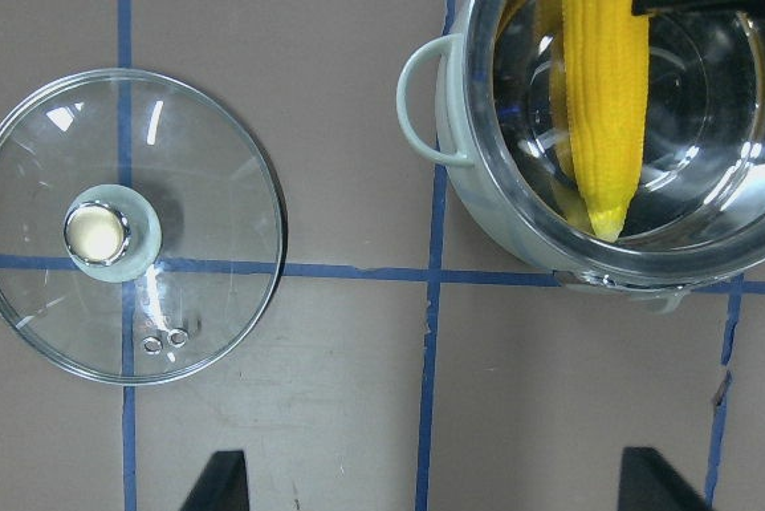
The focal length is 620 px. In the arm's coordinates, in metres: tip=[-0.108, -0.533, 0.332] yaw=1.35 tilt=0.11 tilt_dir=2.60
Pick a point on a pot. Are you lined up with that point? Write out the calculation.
Pot: pixel (713, 209)
Where the gripper would land: (397, 321)
Offset right in the picture ≈ 0.206 m
Offset up in the picture ≈ 0.080 m
Picture right, in the arm's axes = (cos(yaw), sin(yaw)) = (cos(1.35), sin(1.35)) = (0.219, 0.976)
Picture up, in the arm's axes = (-sin(yaw), cos(yaw)) = (-0.976, 0.219)
Move = offset right × picture right + offset up × picture up = 0.206 × (0.219, 0.976) + 0.080 × (-0.976, 0.219) = (-0.033, 0.219) m
New position = tip + move = (-0.108, -0.533) + (-0.033, 0.219) = (-0.141, -0.314) m
Length of the move = √((-0.033)² + 0.219²) = 0.221 m
Lined up (within 0.02 m)? 0.221 ≥ 0.02, so no
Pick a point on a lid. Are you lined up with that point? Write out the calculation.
Lid: pixel (127, 219)
Where the gripper would land: (397, 321)
Offset right in the picture ≈ -0.188 m
Offset up in the picture ≈ 0.080 m
Picture right, in the arm's axes = (cos(yaw), sin(yaw)) = (cos(1.35), sin(1.35)) = (0.219, 0.976)
Picture up, in the arm's axes = (-sin(yaw), cos(yaw)) = (-0.976, 0.219)
Move = offset right × picture right + offset up × picture up = -0.188 × (0.219, 0.976) + 0.080 × (-0.976, 0.219) = (-0.119, -0.166) m
New position = tip + move = (-0.108, -0.533) + (-0.119, -0.166) = (-0.227, -0.699) m
Length of the move = √((-0.119)² + (-0.166)²) = 0.204 m
Lined up (within 0.02 m)? 0.204 ≥ 0.02, so no
